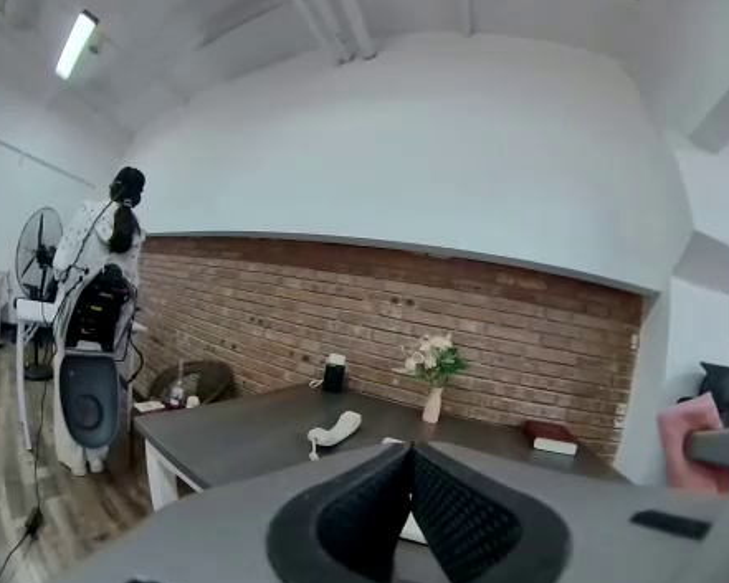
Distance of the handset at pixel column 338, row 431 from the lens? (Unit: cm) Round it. 59 cm.
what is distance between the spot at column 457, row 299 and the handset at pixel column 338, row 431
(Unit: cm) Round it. 71 cm.
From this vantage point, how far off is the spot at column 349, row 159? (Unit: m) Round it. 1.20 m.
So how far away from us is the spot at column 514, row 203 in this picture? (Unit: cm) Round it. 87 cm.
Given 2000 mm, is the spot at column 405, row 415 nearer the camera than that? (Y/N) Y.
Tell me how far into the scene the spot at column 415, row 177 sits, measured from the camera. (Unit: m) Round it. 1.05 m.
